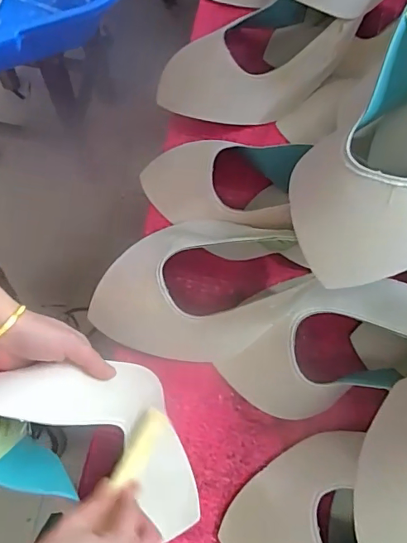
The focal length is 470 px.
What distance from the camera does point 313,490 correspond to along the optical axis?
0.43 metres

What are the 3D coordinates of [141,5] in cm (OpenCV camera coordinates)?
(-21.9, -91.9, 160.7)

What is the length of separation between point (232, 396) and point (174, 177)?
0.25 m

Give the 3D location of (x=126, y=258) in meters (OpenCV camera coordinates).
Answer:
(-0.080, -0.014, 0.480)

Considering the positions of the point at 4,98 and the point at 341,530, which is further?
the point at 4,98

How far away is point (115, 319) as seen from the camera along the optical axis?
0.48 meters

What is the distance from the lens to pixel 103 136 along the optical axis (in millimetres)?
1455

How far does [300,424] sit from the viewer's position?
48.0 centimetres

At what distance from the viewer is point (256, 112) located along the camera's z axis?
54.7cm

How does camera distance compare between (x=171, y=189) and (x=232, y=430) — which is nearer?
(x=232, y=430)

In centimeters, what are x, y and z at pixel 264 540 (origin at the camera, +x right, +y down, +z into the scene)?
(5.3, 24.0, 42.9)

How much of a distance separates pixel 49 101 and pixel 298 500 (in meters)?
1.36

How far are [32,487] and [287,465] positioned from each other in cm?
23.1

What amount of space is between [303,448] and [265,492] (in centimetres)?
5.4

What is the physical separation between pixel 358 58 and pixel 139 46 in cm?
133.1

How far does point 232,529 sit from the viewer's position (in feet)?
1.46

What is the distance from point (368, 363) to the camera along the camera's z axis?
48.8 cm

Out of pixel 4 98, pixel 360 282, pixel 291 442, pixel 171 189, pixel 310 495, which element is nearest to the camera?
pixel 360 282

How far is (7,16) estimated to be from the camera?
88.7 cm

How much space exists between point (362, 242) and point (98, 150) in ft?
4.07

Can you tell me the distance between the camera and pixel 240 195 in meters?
0.54

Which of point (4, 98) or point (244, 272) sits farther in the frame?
point (4, 98)

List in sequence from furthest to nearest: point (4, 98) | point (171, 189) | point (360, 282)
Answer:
1. point (4, 98)
2. point (171, 189)
3. point (360, 282)
